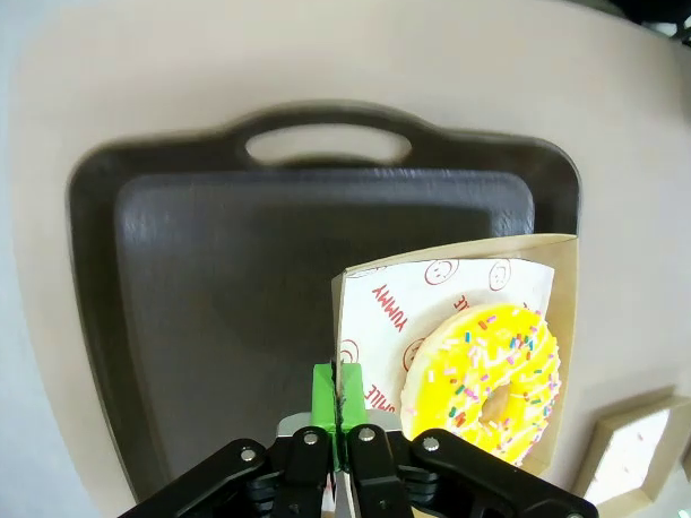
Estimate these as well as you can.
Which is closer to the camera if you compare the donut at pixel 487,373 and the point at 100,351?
the donut at pixel 487,373
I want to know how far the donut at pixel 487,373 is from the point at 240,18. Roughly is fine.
221 millimetres
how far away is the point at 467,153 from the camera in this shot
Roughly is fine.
209 millimetres
